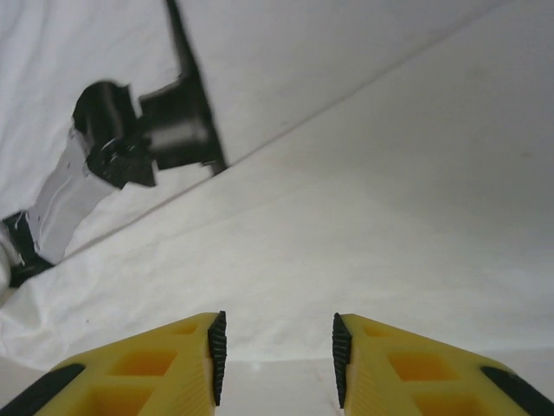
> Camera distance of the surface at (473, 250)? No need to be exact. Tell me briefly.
The camera is 121 mm from the surface at (473, 250).
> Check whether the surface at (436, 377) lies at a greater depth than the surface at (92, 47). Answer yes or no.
no
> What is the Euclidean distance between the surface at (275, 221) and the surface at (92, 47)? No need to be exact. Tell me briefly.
It comes to 137 mm.
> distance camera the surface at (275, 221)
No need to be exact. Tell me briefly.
Roughly 155 mm from the viewpoint.
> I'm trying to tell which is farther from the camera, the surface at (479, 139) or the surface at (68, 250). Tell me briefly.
The surface at (68, 250) is the farther one.
